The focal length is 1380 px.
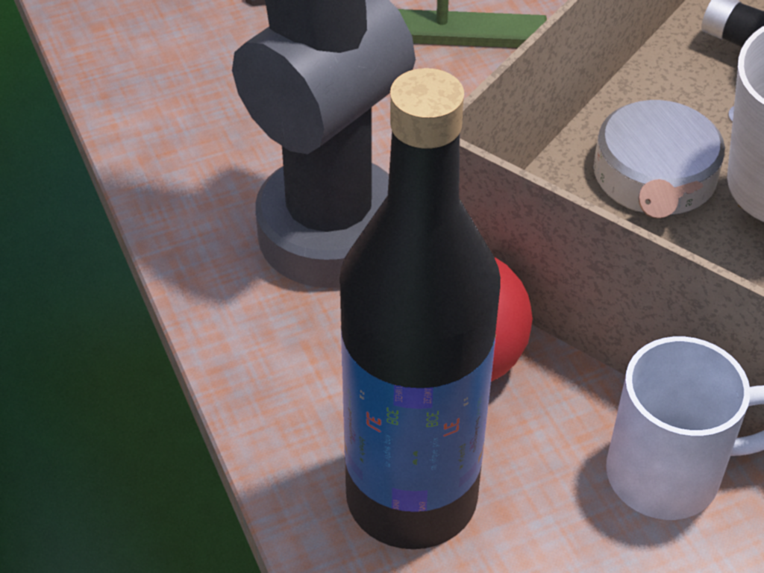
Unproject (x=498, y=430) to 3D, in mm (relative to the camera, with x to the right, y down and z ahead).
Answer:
(69, 86, 817)

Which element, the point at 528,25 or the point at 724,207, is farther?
the point at 528,25

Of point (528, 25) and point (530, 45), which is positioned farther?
point (528, 25)

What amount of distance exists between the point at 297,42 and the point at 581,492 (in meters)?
0.302

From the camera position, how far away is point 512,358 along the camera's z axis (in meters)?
0.804

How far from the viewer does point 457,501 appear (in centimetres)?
74.2

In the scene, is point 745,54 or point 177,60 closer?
point 745,54

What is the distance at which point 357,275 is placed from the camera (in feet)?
2.064

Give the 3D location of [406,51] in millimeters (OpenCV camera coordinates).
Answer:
(15, -137, 802)

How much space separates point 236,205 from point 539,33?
0.234m

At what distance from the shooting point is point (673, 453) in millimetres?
729

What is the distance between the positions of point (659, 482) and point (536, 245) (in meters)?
0.158

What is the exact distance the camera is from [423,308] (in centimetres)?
61.6

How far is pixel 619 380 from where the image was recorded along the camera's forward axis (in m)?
0.842

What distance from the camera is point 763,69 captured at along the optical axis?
33.89 inches

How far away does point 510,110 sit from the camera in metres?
0.884

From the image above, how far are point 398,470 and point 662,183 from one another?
0.306 m
